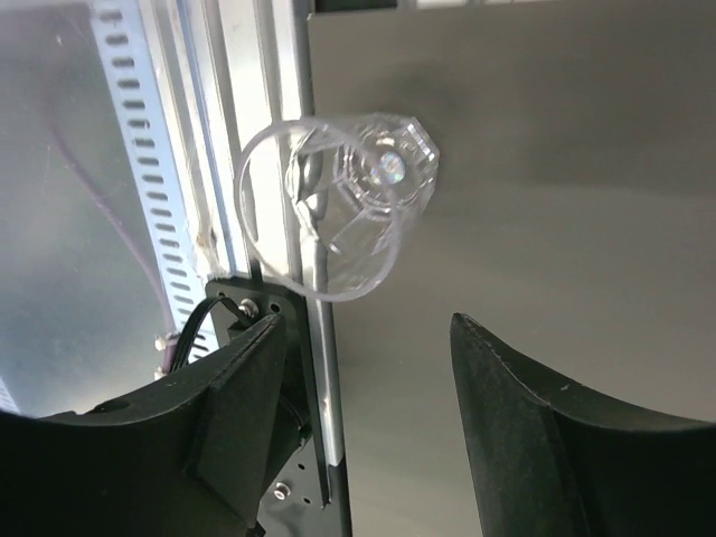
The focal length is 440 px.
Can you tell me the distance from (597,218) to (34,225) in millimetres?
408

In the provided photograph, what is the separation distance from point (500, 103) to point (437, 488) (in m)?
0.240

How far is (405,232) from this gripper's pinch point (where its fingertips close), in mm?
77

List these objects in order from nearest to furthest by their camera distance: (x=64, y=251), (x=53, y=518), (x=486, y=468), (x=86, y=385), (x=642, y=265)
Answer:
(x=53, y=518), (x=486, y=468), (x=642, y=265), (x=64, y=251), (x=86, y=385)

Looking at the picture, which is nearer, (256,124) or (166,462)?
(166,462)

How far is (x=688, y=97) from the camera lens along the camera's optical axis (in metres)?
0.146

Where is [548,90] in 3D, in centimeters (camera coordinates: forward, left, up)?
(16.3, -7.0, 6.7)

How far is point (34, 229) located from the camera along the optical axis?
0.358 metres

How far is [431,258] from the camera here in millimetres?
216

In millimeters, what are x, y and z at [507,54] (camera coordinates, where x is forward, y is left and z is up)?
(164, -54, 81)

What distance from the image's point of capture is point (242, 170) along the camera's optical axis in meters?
0.239

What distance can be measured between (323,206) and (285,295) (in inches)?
2.50

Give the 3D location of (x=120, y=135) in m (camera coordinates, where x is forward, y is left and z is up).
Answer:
(0.268, 0.151, 0.083)

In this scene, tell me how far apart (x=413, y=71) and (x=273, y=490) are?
1.110ft

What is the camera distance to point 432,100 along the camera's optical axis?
0.182 meters

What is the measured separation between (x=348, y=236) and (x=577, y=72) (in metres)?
0.125

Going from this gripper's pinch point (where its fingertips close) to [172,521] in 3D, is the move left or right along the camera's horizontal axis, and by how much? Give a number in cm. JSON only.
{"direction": "left", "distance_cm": 3.2}

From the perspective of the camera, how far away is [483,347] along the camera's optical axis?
0.110 metres

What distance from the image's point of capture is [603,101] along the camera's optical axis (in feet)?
0.515

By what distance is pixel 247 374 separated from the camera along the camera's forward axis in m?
0.105

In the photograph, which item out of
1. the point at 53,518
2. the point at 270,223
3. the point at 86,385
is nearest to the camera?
the point at 53,518

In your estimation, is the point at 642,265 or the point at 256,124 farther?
the point at 256,124

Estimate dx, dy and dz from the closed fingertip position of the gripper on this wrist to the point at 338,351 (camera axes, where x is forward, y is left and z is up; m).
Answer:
(0.122, 0.017, -0.032)

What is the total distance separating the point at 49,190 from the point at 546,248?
34.8cm

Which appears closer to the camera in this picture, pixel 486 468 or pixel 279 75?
pixel 486 468

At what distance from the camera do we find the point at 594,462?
5.4 cm

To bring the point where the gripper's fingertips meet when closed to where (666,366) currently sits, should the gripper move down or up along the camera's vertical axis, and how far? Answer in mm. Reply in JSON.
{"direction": "down", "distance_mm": 23}
